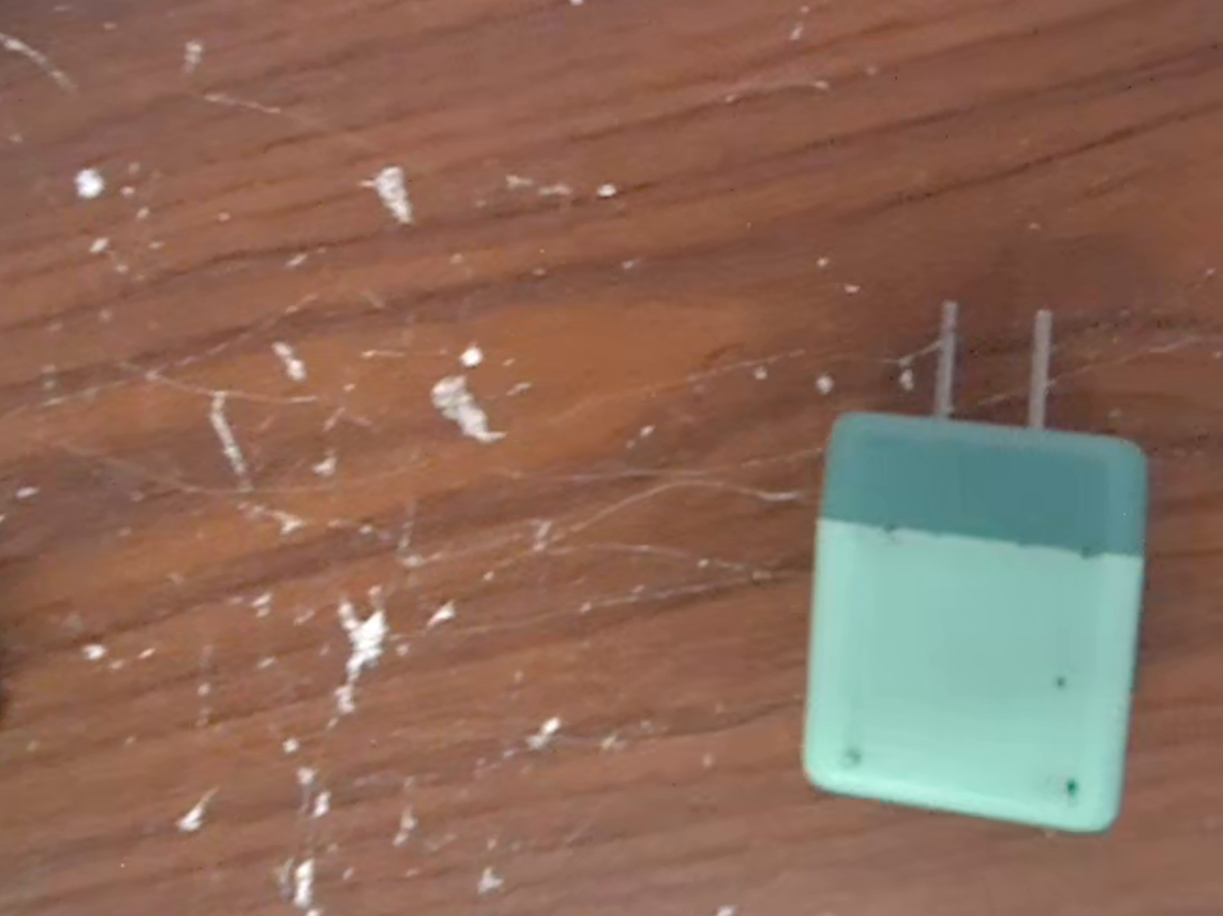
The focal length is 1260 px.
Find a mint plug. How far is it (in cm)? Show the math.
Location: (976, 628)
Edge pixels: (815, 548), (1143, 580)
Span in pixels = √((1143 - 815)² + (580 - 548)²) = 330 px
Real span ≈ 4.2 cm
Depth = focal length × real span / span in pixels = 1260 × 4.2 / 330 = 16.0 cm
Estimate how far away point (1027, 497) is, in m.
0.166
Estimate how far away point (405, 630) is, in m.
0.208
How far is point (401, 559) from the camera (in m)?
0.210
